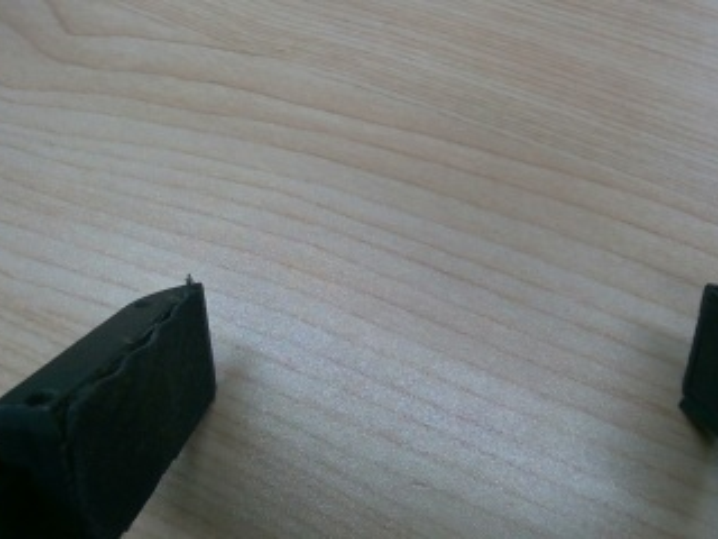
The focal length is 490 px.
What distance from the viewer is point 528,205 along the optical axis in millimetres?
110

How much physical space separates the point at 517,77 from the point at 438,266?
6.3 cm

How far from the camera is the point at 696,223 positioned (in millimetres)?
104

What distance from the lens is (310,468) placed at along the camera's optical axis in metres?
0.09

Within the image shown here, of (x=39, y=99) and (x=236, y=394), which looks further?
(x=39, y=99)

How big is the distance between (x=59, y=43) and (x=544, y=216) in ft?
0.48

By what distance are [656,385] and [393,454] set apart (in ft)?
0.17

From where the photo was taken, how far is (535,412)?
89 millimetres

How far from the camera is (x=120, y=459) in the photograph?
0.207 feet

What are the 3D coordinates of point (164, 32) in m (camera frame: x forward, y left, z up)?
(0.149, 0.057, 0.070)

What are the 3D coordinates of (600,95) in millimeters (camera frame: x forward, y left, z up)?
(124, -64, 46)

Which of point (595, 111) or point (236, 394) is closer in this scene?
point (236, 394)

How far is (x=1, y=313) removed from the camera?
11.0 cm

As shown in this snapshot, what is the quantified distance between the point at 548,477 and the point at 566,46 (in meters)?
0.12

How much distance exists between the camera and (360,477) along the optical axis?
8.7 cm

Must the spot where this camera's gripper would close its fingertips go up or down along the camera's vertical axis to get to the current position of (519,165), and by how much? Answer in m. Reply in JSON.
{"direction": "up", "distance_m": 0.034}

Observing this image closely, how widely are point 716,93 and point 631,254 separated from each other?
6.0 cm

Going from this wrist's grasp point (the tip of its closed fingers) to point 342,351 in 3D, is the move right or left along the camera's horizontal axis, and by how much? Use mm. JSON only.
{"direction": "left", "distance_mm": 23}

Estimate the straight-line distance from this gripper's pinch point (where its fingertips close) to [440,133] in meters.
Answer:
0.04

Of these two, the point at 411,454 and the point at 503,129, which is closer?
the point at 411,454

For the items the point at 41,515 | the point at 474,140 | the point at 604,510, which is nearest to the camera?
the point at 41,515

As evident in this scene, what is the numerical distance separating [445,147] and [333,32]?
0.176 ft

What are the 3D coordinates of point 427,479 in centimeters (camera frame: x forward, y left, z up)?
(8.6, -1.2, -3.7)

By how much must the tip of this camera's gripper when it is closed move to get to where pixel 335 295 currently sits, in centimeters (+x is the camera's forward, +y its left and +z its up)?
(-0.7, 2.4, 0.3)

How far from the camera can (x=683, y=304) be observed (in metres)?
0.10

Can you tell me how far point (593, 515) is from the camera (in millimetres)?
80

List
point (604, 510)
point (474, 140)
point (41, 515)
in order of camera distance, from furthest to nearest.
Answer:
point (474, 140) → point (604, 510) → point (41, 515)
